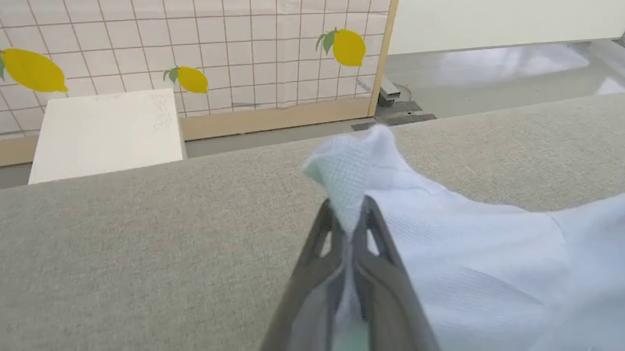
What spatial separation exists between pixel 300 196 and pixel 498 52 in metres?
1.323

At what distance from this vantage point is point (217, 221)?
0.913 ft

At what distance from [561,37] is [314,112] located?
1.011 m

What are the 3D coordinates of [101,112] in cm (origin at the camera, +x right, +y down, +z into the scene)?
(-39.3, -11.9, 72.6)

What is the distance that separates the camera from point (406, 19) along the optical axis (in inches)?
41.17

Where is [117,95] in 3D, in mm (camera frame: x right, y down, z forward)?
(-384, -159, 765)

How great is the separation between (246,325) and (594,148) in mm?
391

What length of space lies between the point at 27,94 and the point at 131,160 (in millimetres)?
270

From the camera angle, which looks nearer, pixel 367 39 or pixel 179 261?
pixel 179 261

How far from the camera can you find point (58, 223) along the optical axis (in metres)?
0.274

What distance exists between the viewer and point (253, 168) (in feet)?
1.078

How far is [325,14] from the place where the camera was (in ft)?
2.560

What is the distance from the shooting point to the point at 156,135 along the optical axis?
2.250 feet

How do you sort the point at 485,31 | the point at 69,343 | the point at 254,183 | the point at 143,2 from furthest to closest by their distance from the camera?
the point at 485,31, the point at 143,2, the point at 254,183, the point at 69,343

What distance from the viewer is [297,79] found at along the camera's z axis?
0.867 meters

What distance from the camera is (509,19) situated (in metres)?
1.161

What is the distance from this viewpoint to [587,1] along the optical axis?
121.0cm

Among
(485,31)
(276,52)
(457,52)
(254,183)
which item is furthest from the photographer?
(457,52)

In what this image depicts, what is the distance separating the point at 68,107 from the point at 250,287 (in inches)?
26.64

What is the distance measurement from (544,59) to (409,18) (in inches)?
26.39

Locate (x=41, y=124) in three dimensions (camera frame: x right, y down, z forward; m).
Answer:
(-0.533, -0.100, 0.762)

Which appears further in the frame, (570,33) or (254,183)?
(570,33)

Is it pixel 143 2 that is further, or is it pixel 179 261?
pixel 143 2
